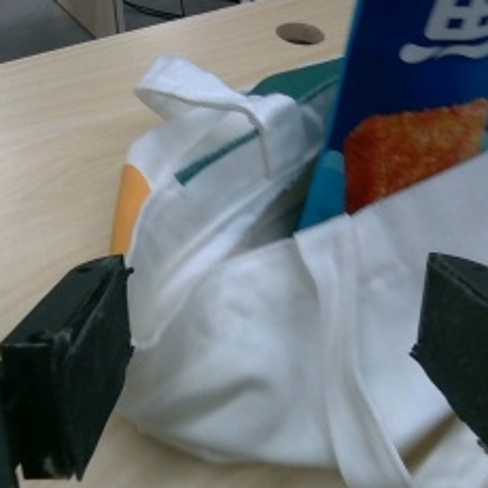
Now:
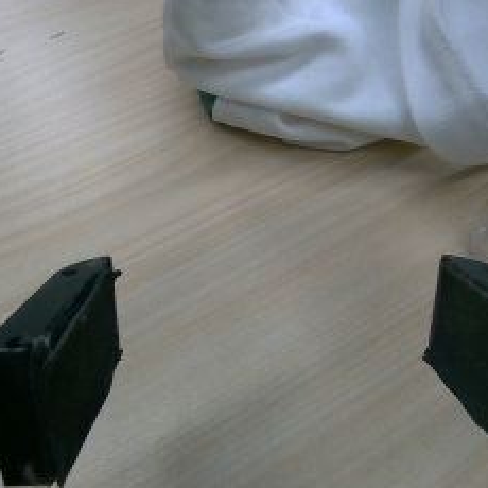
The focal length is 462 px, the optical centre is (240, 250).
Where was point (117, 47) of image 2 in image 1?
[27, 296]
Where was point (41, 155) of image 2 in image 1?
out of view
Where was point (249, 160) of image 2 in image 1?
[173, 469]
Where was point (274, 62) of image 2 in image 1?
[198, 403]
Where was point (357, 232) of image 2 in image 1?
out of view
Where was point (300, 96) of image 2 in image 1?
[225, 434]
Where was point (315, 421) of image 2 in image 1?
out of view
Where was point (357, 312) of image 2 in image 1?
out of view
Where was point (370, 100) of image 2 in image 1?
[294, 436]
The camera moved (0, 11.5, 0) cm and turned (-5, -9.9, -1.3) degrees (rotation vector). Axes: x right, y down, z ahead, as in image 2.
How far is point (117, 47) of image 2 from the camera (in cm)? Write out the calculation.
Same point in image 1: (27, 296)
Lens distortion: small
Without the rotation = (27, 296) rotated by (5, 9.9, 1.3) degrees = (118, 250)
Disparity in y = 250 - 47 = 203 px
Pixels from centre = 250 - 250 = 0 px
Depth = (focal length * move down - pixels from centre * move ahead) / disparity = (462 * 11.5 - 0 * 0) / 203 = (5313 - 0) / 203 = 5313 / 203 = 26.2 cm
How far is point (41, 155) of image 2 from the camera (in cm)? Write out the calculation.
Same point in image 1: out of view, so can't triangulate
Depth: about 20.9 cm
